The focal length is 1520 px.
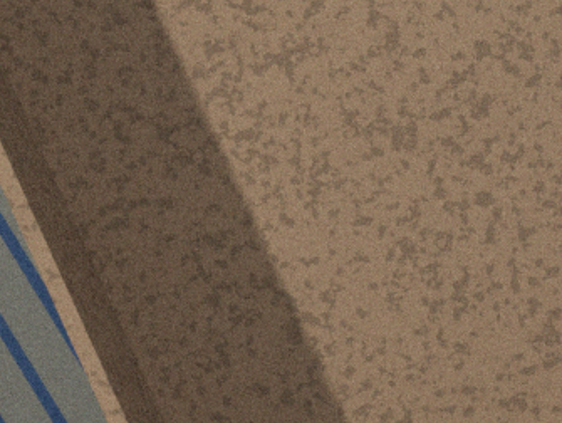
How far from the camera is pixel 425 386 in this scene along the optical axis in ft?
1.595

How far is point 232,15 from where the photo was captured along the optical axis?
0.494 metres

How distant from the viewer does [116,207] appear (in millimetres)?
492

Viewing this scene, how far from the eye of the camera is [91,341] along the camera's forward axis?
41.9 cm

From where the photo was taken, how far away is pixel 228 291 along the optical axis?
49.0 centimetres

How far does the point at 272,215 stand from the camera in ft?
1.609

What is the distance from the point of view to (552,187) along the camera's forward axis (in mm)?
488

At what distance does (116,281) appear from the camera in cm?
49.1

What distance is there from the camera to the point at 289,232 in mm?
490
